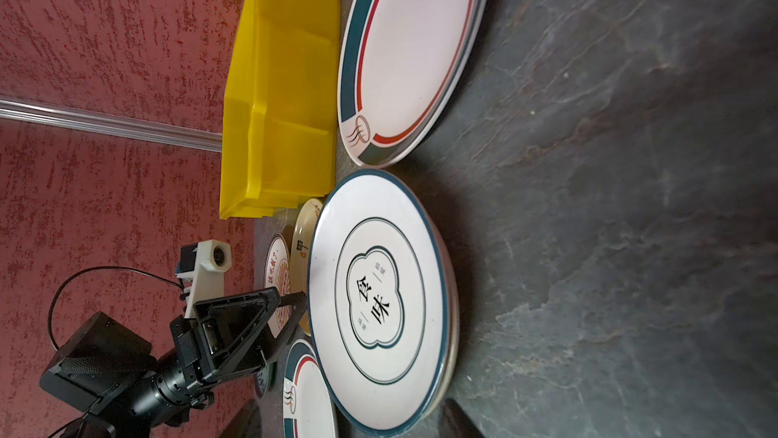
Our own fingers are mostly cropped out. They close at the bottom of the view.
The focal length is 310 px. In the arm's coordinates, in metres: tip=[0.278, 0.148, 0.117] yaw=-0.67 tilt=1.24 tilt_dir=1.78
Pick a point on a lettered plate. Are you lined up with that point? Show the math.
Lettered plate: at (382, 276)
Where the gripper would land if it went straight down: (558, 382)
Offset right in the image ≈ -0.110 m
Offset up in the image ≈ 0.050 m
Image right, in the arm's axes = (cos(yaw), sin(yaw)) = (cos(-0.67), sin(-0.67)) = (0.784, -0.621)
Image up, in the arm's axes = (-sin(yaw), cos(yaw)) = (0.621, 0.784)
Move = offset right · image right + offset up · image up = -0.110 · (0.784, -0.621) + 0.050 · (0.621, 0.784) = (-0.055, 0.108) m
Target = tip + move = (0.278, 0.148) + (-0.055, 0.108) = (0.223, 0.256) m
Distance to move = √((-0.055)² + 0.108²) = 0.121 m
Lined up (within 0.02 m)? 0.121 ≥ 0.02, so no
